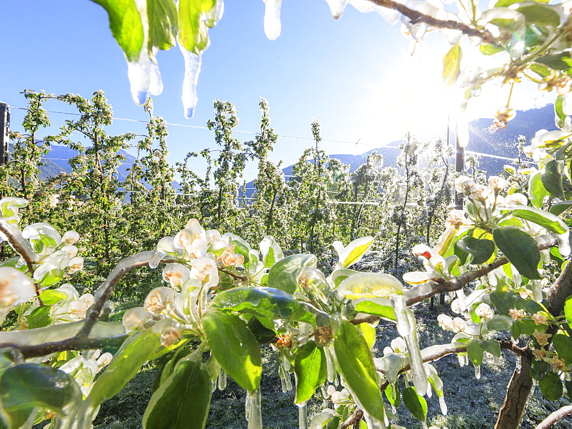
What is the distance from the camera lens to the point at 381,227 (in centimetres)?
648

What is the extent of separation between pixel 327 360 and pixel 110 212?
12.9 feet

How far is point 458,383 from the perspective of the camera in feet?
9.36

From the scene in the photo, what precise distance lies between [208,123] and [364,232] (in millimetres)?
3791

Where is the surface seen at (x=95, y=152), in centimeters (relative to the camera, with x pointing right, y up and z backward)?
(-238, 77, -373)

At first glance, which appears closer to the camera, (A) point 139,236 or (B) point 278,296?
(B) point 278,296

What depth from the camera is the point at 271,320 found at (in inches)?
8.9

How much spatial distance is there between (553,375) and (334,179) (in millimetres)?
8093

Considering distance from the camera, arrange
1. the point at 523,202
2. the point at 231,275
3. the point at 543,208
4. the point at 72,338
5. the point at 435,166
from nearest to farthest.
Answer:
the point at 72,338 < the point at 231,275 < the point at 523,202 < the point at 543,208 < the point at 435,166

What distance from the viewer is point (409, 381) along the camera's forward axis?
0.59m

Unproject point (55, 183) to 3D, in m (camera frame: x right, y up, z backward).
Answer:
(-2.76, 0.36, -3.59)

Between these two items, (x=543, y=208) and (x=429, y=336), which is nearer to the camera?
(x=543, y=208)

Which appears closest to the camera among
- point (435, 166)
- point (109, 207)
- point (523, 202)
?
point (523, 202)

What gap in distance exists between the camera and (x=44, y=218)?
116 inches

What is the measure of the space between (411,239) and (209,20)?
5.28 m

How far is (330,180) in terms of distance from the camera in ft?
21.1

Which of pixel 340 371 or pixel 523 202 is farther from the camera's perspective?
pixel 523 202

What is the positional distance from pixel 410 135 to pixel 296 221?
2.43 m

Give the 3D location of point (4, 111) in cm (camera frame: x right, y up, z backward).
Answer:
(-246, 90, -262)

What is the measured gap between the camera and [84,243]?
307cm

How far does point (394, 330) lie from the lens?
153 inches

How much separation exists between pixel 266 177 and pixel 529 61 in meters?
4.33

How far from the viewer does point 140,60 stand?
20 centimetres
